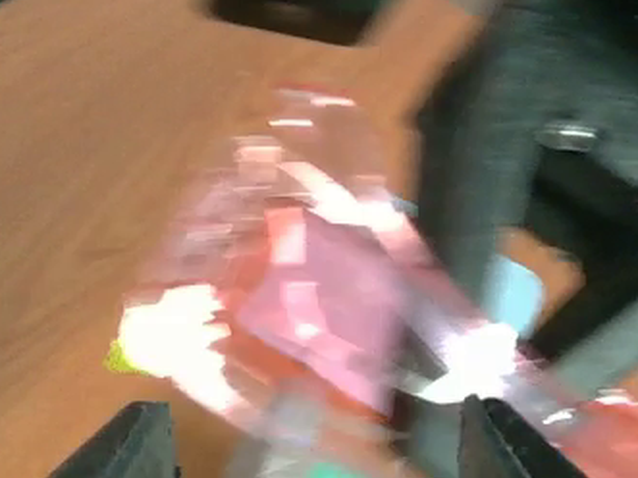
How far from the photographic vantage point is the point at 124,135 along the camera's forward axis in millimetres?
455

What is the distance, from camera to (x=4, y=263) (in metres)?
0.384

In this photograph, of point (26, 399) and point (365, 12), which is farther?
point (26, 399)

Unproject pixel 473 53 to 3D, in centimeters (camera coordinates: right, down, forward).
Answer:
(2.9, -3.5, 14.1)

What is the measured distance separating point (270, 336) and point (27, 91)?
15.68 inches

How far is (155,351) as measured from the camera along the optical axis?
114 millimetres

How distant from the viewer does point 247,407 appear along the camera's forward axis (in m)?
0.119

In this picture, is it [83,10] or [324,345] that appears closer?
[324,345]

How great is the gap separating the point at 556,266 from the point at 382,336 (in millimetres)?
356

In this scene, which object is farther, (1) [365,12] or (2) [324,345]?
(1) [365,12]

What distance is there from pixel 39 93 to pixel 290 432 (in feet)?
1.313

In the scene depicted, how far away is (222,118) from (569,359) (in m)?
0.374

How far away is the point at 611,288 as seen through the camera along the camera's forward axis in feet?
0.482

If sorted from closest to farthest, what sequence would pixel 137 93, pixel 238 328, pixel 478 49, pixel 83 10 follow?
pixel 238 328 < pixel 478 49 < pixel 137 93 < pixel 83 10

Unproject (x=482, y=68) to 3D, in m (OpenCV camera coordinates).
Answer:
(0.029, -0.030, 0.132)

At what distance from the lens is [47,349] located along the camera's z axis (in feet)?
1.182

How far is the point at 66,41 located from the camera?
497 millimetres

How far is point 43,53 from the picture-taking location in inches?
19.13

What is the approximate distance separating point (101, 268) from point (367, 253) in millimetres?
296

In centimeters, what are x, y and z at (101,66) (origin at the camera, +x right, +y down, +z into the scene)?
(-14.4, -11.4, 48.8)

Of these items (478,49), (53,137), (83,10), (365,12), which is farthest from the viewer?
(83,10)

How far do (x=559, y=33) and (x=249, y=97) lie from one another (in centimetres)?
38.2

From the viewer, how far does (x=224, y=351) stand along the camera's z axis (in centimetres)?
11.7
